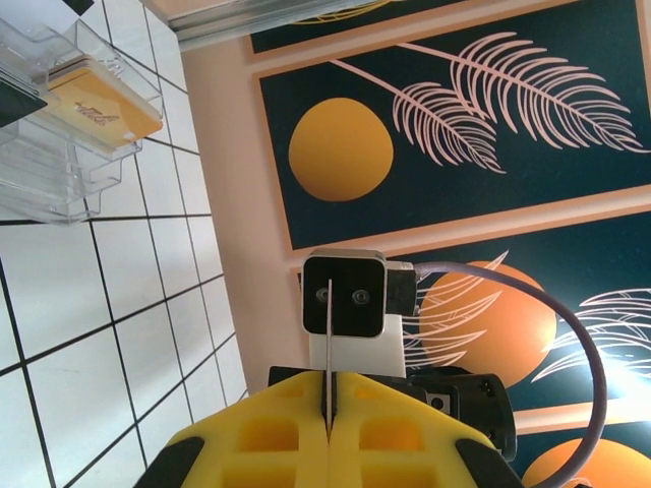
Camera distance of pixel column 250, row 182? A rough figure will do. Tell me briefly.
The depth of pixel column 250, row 182 is 72 cm.
Camera distance of pixel column 308, row 130? A rough figure will do. Tell me briefly.
The depth of pixel column 308, row 130 is 70 cm.
Camera distance of pixel column 442, row 303? A rough figure will do. Tell me briefly.
The depth of pixel column 442, row 303 is 70 cm.
Camera distance of pixel column 231, row 76? A rough figure will do. Tell me briefly.
The depth of pixel column 231, row 76 is 71 cm.
Camera distance of pixel column 311, row 116? A rough figure will do. Tell me briefly.
The depth of pixel column 311, row 116 is 70 cm.
Camera distance of pixel column 495, row 380? A rough figure will do. Tell me briefly.
The depth of pixel column 495, row 380 is 27 cm.
